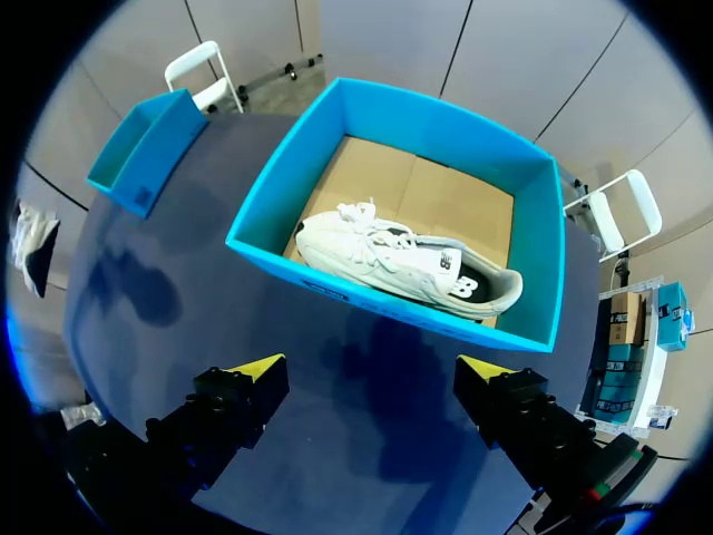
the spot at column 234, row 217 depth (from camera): 0.358 m.
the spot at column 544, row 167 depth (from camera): 0.282 m.
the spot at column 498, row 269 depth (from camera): 0.255 m.
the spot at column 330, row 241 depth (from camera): 0.278 m.
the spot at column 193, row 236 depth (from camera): 0.346 m.
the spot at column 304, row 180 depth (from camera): 0.325 m.
